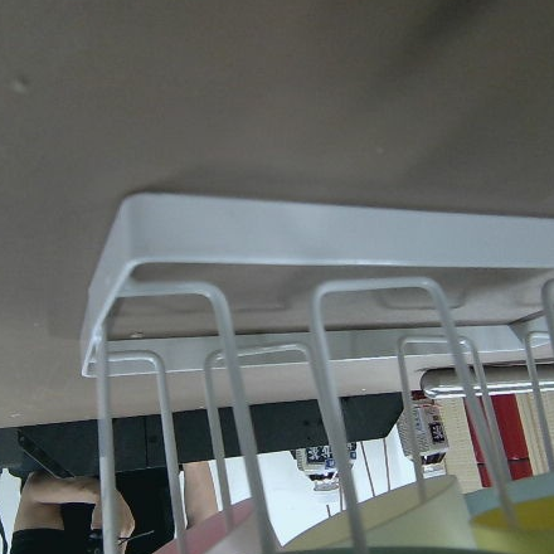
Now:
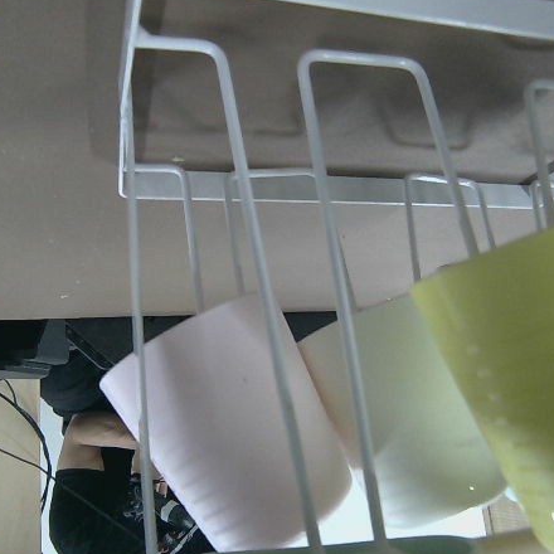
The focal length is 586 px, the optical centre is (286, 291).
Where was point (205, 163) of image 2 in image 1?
[179, 331]
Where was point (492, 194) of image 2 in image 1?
[484, 340]
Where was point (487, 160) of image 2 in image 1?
[480, 312]
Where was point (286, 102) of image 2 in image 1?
[273, 292]
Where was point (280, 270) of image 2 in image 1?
[253, 385]
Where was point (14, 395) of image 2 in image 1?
out of view
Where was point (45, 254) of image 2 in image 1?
out of view
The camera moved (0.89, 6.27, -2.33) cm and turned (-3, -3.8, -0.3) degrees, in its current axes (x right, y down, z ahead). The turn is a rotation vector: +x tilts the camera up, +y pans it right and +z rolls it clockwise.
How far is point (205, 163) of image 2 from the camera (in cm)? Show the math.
In image 1: (179, 331)
Lens distortion: small
With the camera's turn undone = (179, 331) rotated by (3, 3.8, 0.3) degrees = (219, 300)
Parallax in y = 300 − 163 = 137 px
Pixels from centre = 300 − 291 = 9 px
Depth = (focal length × move down − pixels from centre × move ahead) / parallax = (586 × 6.27 − 9 × (-2.33)) / 137 = (3674.22 − (-20.97)) / 137 = 3695.19 / 137 = 27.0 cm
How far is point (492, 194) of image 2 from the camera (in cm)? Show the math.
In image 1: (484, 340)
Lens distortion: small
With the camera's turn undone = (484, 340) rotated by (3, 3.8, 0.3) degrees = (527, 311)
Parallax in y = 311 − 194 = 117 px
Pixels from centre = 311 − 291 = 20 px
Depth = (focal length × move down − pixels from centre × move ahead) / parallax = (586 × 6.27 − 20 × (-2.33)) / 117 = (3674.22 − (-46.6)) / 117 = 3720.82 / 117 = 31.8 cm
